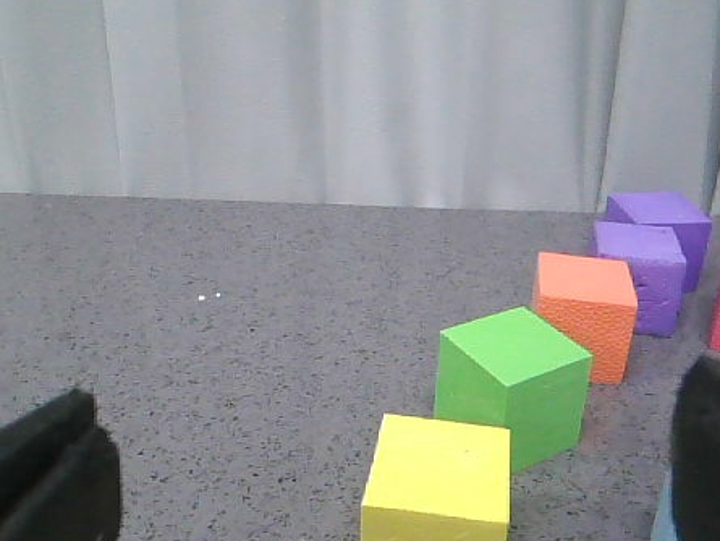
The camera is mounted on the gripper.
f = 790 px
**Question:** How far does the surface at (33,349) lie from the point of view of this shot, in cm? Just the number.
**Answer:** 53.1

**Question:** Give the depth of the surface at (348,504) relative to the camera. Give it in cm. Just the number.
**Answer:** 40.6

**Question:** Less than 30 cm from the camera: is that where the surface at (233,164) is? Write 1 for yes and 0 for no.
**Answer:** 0

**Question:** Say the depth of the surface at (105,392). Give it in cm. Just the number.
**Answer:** 48.9

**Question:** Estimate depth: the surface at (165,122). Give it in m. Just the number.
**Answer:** 0.726

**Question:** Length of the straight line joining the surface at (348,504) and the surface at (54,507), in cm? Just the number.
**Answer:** 33.9

